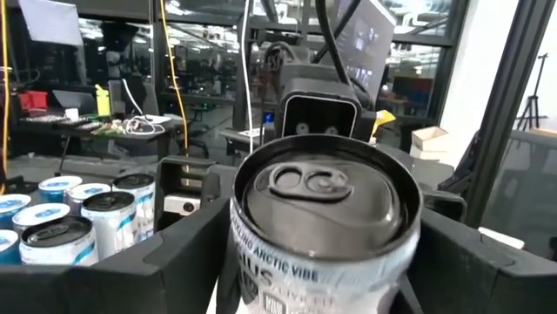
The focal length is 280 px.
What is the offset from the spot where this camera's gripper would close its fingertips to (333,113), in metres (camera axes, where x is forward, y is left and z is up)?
(0.066, -0.023, 0.047)

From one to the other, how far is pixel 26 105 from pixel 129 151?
2.987 ft

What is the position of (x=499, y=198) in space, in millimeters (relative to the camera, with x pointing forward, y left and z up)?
(1079, -845, -150)

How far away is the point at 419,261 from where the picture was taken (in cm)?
8.5

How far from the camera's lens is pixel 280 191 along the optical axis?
0.082 m

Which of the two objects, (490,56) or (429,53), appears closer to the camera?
(490,56)

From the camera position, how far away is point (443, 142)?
2.418 metres

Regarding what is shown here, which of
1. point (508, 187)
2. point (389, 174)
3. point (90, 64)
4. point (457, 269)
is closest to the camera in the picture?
point (457, 269)

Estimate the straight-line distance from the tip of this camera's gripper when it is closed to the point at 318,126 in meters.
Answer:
0.082

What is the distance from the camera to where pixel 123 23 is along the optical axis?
122.92 inches

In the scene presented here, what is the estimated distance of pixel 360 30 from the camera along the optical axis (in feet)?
3.063

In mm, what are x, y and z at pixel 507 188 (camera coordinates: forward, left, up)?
(1068, -870, -112)

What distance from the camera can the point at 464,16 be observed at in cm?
301.3

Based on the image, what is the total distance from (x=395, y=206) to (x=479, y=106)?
3324 mm

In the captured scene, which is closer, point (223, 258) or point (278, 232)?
point (278, 232)

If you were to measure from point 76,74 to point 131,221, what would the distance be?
11.708 feet

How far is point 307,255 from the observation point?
0.215 ft

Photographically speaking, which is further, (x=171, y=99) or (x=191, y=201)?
(x=171, y=99)

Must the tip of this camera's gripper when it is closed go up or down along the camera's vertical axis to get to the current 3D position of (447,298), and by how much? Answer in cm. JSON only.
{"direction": "down", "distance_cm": 1.7}

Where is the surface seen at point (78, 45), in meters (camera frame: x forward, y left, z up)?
(2.749, 1.997, 1.121)

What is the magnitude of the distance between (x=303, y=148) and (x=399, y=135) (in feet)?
12.199

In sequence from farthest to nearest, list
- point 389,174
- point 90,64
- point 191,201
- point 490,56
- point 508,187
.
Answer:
point 90,64 > point 490,56 > point 508,187 > point 191,201 > point 389,174

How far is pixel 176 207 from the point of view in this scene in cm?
16.9

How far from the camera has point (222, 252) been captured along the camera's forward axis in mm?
95

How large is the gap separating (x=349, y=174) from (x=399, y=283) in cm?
3.3

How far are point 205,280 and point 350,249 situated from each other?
0.144ft

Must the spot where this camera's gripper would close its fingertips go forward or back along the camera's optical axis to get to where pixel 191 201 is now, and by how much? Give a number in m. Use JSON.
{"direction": "forward", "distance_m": 0.060}
